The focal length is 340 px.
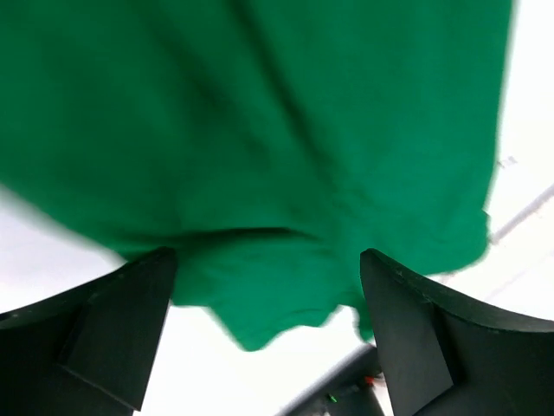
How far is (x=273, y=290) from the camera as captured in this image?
224 mm

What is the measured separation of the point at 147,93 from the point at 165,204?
0.05 m

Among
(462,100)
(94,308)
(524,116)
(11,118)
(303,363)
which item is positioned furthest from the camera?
(303,363)

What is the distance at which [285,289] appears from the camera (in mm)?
226

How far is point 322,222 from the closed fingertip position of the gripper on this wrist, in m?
0.05

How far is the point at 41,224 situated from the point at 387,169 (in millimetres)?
161

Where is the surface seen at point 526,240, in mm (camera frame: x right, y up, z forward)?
(225, -25, 305)

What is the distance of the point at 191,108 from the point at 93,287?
6.7cm

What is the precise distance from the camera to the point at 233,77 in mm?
116

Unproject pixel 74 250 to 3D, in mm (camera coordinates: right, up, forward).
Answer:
(-95, -18, 155)

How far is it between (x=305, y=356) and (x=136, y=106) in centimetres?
29.9

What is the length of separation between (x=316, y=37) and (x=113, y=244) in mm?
125

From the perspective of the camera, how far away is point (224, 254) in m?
0.18

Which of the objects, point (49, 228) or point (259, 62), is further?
point (49, 228)

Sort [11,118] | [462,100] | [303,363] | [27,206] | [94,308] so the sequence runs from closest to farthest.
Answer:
[94,308]
[11,118]
[27,206]
[462,100]
[303,363]

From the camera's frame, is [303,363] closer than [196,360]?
No

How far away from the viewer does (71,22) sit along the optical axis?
0.10 m

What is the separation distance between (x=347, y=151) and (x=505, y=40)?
8.1 centimetres

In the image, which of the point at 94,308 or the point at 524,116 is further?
the point at 524,116

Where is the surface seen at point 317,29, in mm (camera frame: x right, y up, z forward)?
(13, 62, 114)

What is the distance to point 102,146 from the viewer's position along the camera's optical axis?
0.13 m

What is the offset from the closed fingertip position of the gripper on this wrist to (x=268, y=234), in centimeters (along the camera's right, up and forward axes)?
(0.0, 0.5, 3.0)

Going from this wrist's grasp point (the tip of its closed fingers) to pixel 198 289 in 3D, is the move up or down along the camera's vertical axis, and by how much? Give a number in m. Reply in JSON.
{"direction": "down", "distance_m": 0.027}

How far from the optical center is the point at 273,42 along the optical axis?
0.373 ft

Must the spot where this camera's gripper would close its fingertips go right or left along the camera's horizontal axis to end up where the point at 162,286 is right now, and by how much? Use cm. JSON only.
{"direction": "left", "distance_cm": 4.0}

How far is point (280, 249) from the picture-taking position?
190 mm

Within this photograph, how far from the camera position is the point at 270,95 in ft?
0.41
